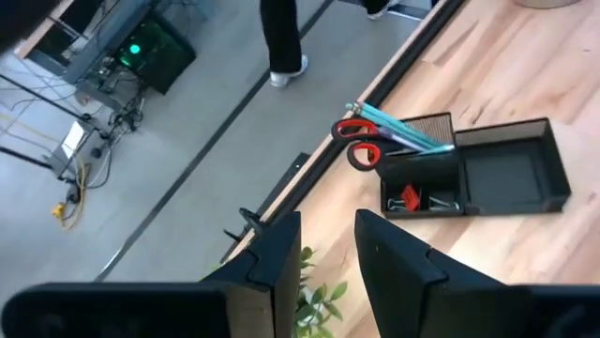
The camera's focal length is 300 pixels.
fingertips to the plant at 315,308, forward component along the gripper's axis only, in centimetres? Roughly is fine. 18 centimetres.
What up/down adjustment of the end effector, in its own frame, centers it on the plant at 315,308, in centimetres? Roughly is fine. 21 centimetres down.
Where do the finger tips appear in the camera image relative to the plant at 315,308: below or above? Above.
